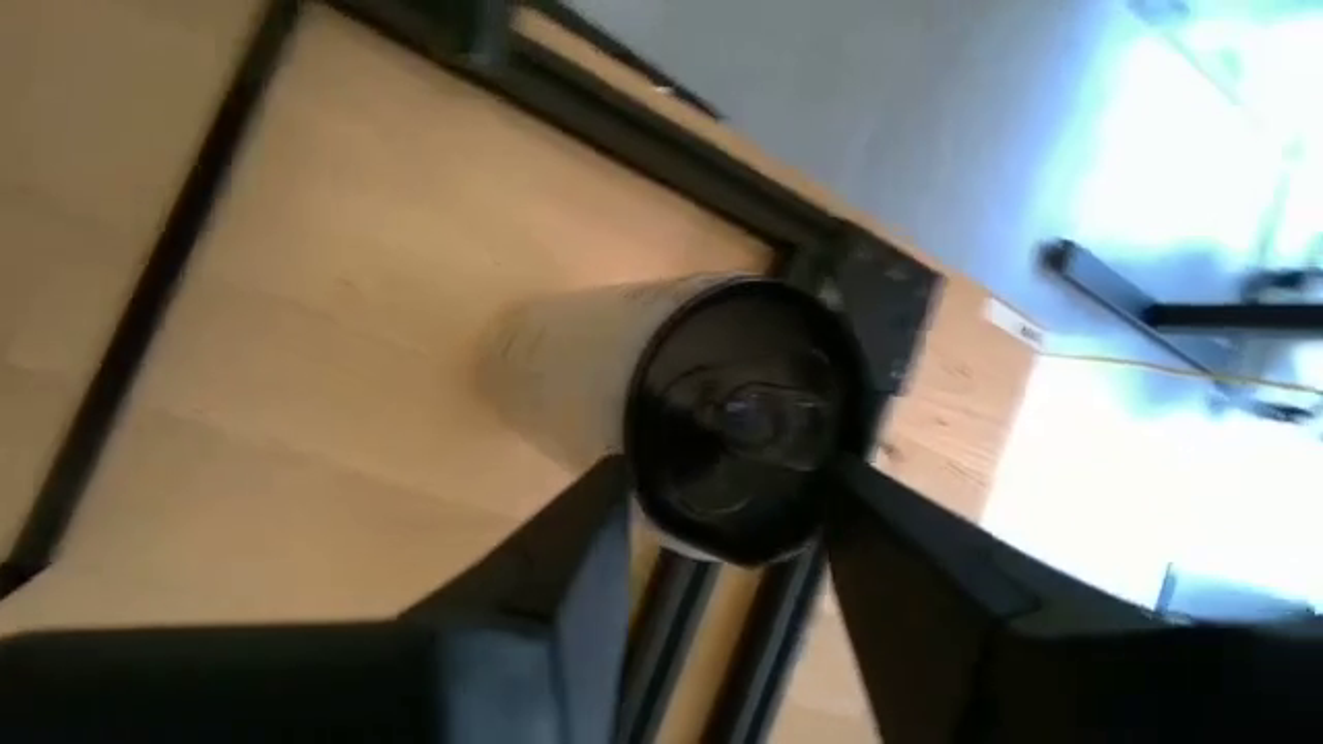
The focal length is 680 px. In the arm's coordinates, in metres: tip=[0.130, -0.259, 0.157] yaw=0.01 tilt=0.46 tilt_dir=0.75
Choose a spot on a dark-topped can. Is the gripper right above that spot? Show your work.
Dark-topped can: pixel (722, 414)
Where the gripper would land: (694, 471)
Offset right in the image ≈ 0.004 m
Offset up in the image ≈ 0.010 m
Image right, in the arm's axes = (cos(yaw), sin(yaw)) = (cos(0.01), sin(0.01)) = (1.000, 0.010)
Image up, in the arm's axes = (-sin(yaw), cos(yaw)) = (-0.010, 1.000)
Move = offset right * image right + offset up * image up = 0.004 * (1.000, 0.010) + 0.010 * (-0.010, 1.000) = (0.004, 0.010) m
Goal = tip + move = (0.130, -0.259) + (0.004, 0.010) = (0.134, -0.249) m
Length of the move = sqrt(0.004^2 + 0.010^2) = 0.011 m
Lined up (within 0.02 m)? 0.011 < 0.02, so yes
